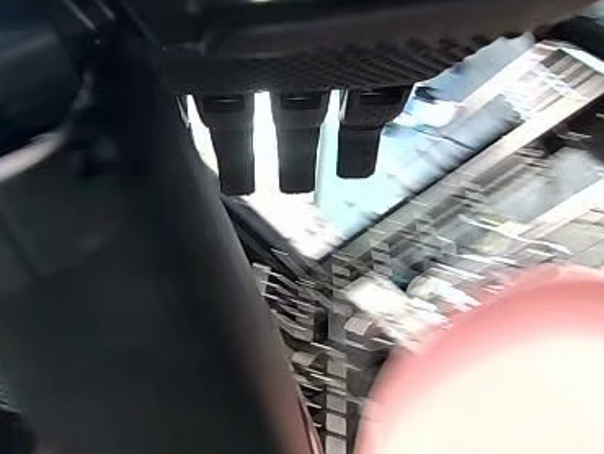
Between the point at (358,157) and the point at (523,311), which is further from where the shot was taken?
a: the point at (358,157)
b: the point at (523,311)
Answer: b
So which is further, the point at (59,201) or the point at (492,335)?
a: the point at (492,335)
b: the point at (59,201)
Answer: a
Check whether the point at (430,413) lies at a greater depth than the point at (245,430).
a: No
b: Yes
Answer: b
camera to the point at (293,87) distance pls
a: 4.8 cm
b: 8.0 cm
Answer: b
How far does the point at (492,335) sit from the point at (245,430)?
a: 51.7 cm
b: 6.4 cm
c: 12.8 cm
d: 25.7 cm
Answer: d
